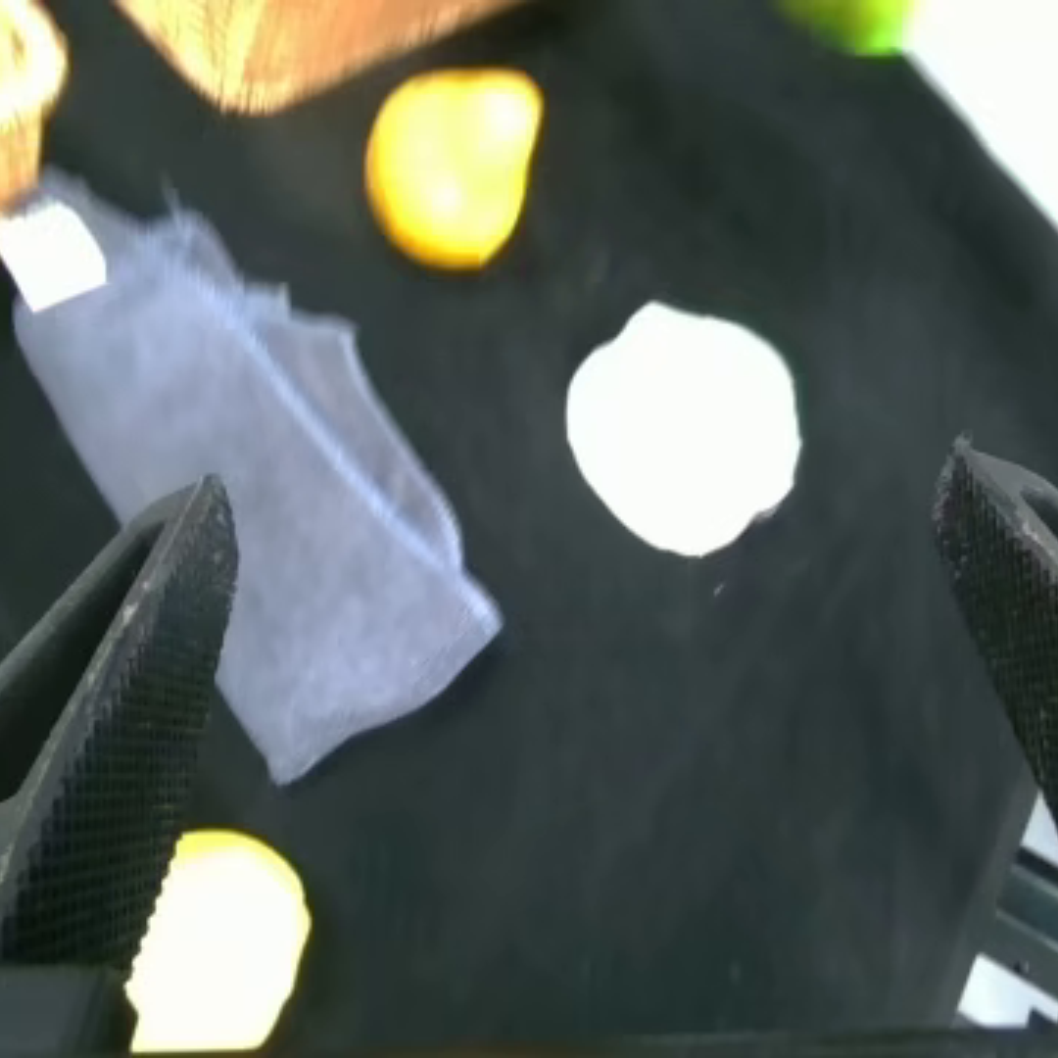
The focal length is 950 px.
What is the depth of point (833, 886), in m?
0.379
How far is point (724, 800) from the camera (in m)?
0.370
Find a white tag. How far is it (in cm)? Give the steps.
Pixel: (45, 248)
Endpoints: (23, 212), (74, 294)
Size in pixels = √((74 - 23)² + (294 - 212)²) = 97 px
Physical size ≈ 3.0 cm
Depth = focal length × physical size / size in pixels = 950 × 3.0 / 97 = 29.4 cm
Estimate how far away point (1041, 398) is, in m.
0.600
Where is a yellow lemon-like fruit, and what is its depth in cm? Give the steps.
Pixel: (456, 121)
Endpoints: (427, 261), (466, 71)
Size in pixels = √((466 - 427)² + (261 - 71)²) = 194 px
Physical size ≈ 7.6 cm
Depth = focal length × physical size / size in pixels = 950 × 7.6 / 194 = 37.2 cm
